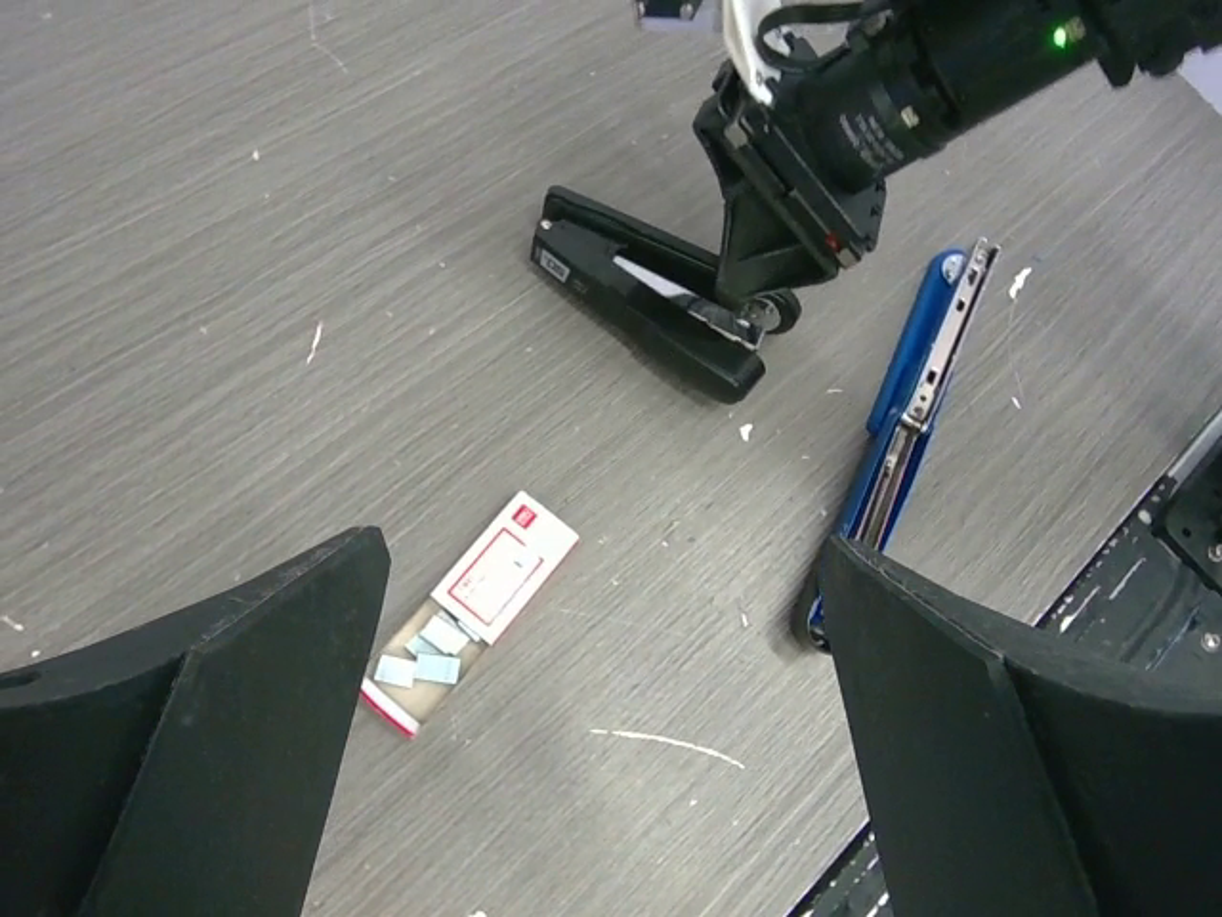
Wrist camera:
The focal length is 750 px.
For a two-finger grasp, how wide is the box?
The real width of the box is roughly 3.7 cm.
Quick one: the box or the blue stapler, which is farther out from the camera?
Measured from the camera, the farther of the blue stapler and the box is the blue stapler.
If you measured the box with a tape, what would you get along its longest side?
The true length of the box, not its pixel size, is 12.2 cm.
